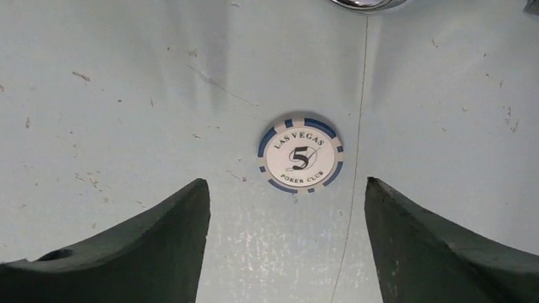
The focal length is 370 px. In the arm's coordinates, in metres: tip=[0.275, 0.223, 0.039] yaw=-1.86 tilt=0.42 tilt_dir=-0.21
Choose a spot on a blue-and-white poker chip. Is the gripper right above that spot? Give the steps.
Blue-and-white poker chip: pixel (301, 145)
Going straight down, the gripper lands at: (288, 153)
Error right in the image ≈ 0.005 m
Error up in the image ≈ 0.004 m
Image right, in the arm's axes = (cos(yaw), sin(yaw)) = (cos(-1.86), sin(-1.86)) = (-0.285, -0.958)
Image up, in the arm's axes = (-sin(yaw), cos(yaw)) = (0.958, -0.285)
Move = error right × image right + error up × image up = 0.005 × (-0.285, -0.958) + 0.004 × (0.958, -0.285) = (0.002, -0.006) m
New position = tip + move = (0.275, 0.223) + (0.002, -0.006) = (0.277, 0.217) m
Length of the move = √(0.002² + (-0.006)²) = 0.006 m
Lined up (within 0.02 m)? 0.006 < 0.02, so yes
